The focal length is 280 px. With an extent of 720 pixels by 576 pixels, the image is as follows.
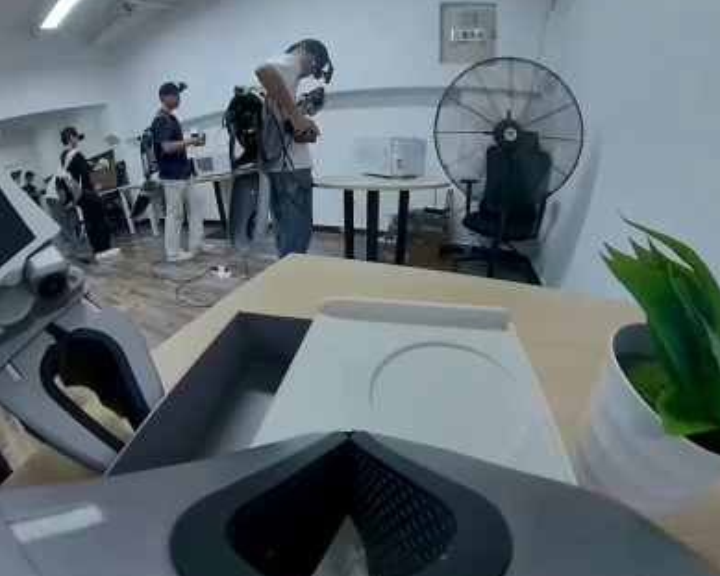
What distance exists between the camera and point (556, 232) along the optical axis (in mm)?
1639

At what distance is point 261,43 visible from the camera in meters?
2.24

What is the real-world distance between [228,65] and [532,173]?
3.18 m

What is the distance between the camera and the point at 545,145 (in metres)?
1.22

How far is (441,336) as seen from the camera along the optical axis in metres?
0.17

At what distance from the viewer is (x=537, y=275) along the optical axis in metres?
1.94

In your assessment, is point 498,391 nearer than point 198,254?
Yes

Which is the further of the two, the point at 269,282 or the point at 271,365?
the point at 269,282

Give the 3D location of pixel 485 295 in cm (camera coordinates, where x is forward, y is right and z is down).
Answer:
(36.6, 17.3, 0.9)

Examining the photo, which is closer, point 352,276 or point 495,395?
point 495,395

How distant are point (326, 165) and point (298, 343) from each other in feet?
9.14

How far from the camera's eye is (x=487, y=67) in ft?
3.72

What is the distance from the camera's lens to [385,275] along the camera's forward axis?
425 mm

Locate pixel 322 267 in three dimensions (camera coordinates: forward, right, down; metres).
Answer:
(0.456, -0.061, -0.034)

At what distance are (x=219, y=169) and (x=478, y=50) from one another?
284.2 centimetres

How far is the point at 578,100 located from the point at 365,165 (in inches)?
54.96

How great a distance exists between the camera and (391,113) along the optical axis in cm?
228.0

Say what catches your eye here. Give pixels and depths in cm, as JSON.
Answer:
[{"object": "lid", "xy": [415, 380], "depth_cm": 14.5}, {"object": "fan", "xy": [506, 130], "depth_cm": 131.3}]
